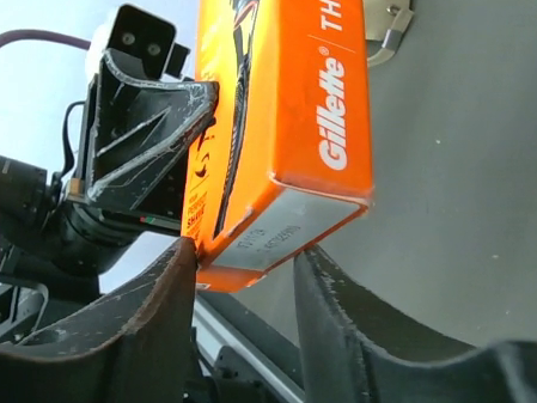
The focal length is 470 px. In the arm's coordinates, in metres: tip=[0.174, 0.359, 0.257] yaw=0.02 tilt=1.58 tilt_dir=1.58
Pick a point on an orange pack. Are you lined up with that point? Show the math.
Orange pack: at (279, 169)
Spot straight below the gripper: (245, 245)
Offset right in the picture ≈ 0.052 m
Offset up in the picture ≈ -0.021 m, ignoring height (the point only appears above the landing spot because of the viewpoint)
Picture right, in the arm's axes = (cos(yaw), sin(yaw)) = (cos(0.02), sin(0.02)) = (1.000, 0.020)
Picture up, in the arm's axes = (-sin(yaw), cos(yaw)) = (-0.020, 1.000)
Move = offset right · picture right + offset up · picture up = 0.052 · (1.000, 0.020) + (-0.021) · (-0.020, 1.000) = (0.052, -0.020) m
Target = tip + move = (0.174, 0.359) + (0.052, -0.020) = (0.226, 0.339) m
Length of the move = √(0.052² + (-0.020)²) = 0.056 m
Lined up (within 0.02 m)? 0.056 ≥ 0.02, so no
